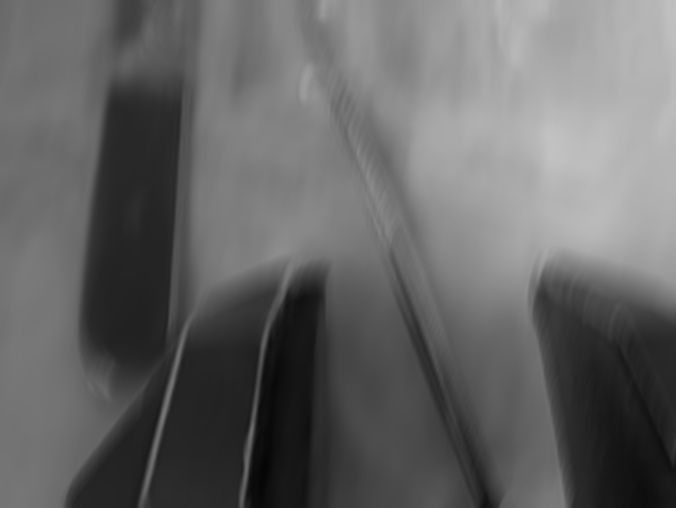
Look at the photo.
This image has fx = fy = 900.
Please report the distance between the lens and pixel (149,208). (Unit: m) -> 0.106
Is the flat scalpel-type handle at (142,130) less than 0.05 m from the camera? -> No
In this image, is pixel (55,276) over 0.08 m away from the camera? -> Yes
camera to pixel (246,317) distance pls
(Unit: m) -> 0.081
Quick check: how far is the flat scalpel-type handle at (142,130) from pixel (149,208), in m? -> 0.010
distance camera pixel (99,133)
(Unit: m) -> 0.109
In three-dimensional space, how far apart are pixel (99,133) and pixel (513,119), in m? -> 0.051
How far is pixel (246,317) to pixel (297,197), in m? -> 0.027
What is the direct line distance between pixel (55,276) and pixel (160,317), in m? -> 0.013
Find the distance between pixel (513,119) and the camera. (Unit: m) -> 0.108
